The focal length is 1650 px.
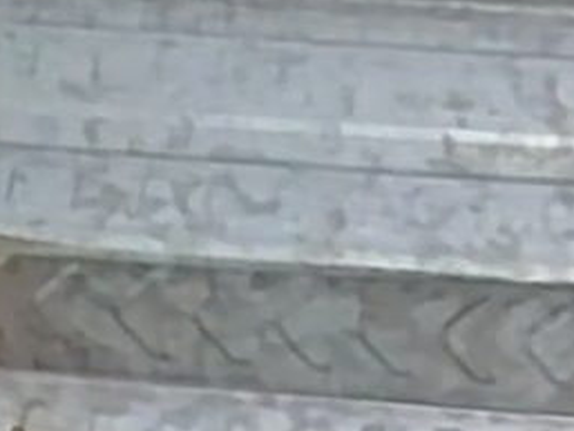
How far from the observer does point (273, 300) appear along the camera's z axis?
0.65m

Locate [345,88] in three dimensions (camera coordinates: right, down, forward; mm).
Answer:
(24, -54, 707)

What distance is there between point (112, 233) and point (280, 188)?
0.07m

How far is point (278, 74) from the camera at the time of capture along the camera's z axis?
0.71m

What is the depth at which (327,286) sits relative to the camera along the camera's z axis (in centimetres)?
64.3

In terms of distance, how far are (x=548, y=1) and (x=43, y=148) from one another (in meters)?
0.28

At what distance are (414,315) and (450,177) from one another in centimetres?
6.2

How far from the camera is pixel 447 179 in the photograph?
0.67 m

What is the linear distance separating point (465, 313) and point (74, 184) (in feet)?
0.53

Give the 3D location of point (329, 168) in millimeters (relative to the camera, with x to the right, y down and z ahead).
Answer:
(17, -19, 678)

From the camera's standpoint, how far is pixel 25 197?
64.9 centimetres

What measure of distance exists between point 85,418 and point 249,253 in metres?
0.09

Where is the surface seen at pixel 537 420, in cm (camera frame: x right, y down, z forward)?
(9.7, 8.0, 65.5)

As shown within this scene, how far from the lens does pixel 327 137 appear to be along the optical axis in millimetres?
691

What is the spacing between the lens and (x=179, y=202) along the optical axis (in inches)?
25.66

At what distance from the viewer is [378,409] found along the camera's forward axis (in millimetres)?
653

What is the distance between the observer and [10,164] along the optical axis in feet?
2.17
